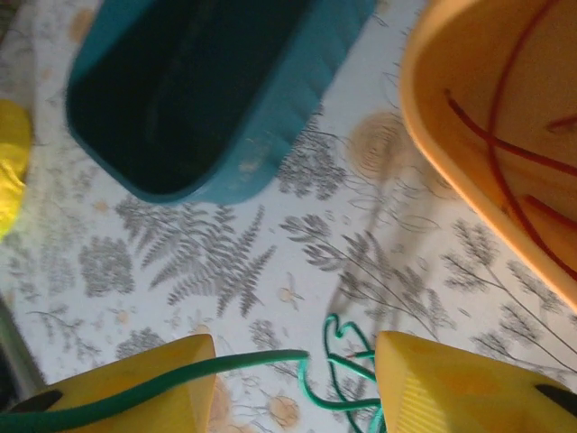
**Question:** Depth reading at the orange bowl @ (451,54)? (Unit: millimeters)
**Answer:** Roughly 150 millimeters.

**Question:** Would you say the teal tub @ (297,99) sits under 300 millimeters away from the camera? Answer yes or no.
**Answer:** Yes

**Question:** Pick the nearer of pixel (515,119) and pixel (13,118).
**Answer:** Pixel (515,119) is closest.

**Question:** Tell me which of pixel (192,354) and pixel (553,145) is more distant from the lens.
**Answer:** Looks like pixel (553,145).

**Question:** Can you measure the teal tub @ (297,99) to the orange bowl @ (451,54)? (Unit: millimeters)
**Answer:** That's roughly 75 millimeters.

